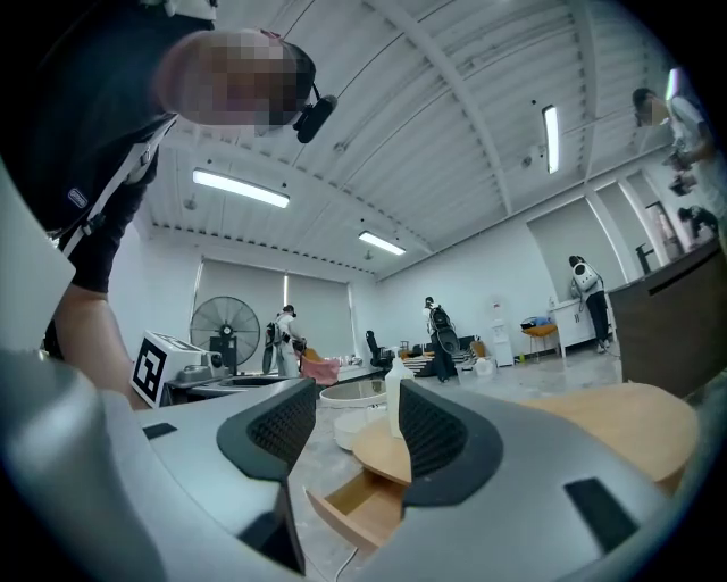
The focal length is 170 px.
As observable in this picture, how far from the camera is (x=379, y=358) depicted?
378.4 cm

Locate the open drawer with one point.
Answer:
(358,513)

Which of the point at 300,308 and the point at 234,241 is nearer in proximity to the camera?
the point at 234,241

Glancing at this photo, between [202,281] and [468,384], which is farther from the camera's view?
[202,281]

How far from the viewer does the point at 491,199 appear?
7.907 ft

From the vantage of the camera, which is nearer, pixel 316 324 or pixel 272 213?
pixel 272 213

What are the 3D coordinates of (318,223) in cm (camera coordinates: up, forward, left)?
(126.7, 279.7, 70.4)

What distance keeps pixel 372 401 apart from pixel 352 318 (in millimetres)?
3433

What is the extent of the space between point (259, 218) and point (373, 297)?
348.1cm

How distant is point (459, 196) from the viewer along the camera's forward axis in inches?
93.95

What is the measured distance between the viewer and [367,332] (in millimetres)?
3982

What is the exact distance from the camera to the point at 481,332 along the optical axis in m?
2.968

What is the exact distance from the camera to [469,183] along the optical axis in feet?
6.975

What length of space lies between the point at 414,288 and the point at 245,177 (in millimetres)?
4051

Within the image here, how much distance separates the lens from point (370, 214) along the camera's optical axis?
2.539 metres

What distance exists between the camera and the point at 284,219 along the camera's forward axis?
101.87 inches

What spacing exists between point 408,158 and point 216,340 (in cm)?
346.4

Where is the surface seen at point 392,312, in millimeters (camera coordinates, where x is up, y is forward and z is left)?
(-437, 4663, -920)
